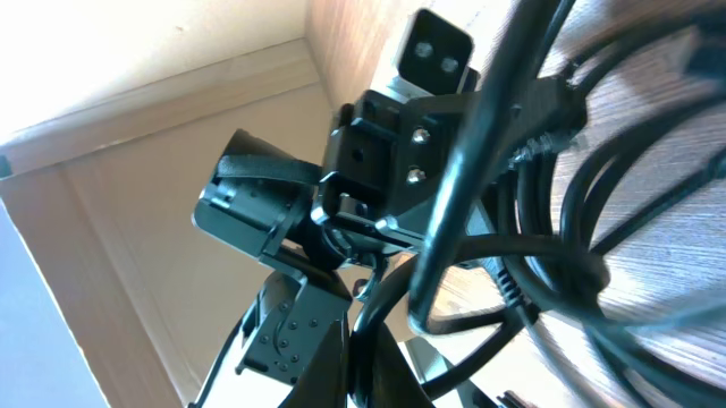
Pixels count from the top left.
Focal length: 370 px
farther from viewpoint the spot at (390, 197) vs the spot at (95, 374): The spot at (95, 374).
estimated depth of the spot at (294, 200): 8.9 inches.
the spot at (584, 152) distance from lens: 9.4 inches.
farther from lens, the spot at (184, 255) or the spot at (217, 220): The spot at (184, 255).
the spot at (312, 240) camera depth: 9.4 inches.
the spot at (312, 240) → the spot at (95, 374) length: 33.4 inches.
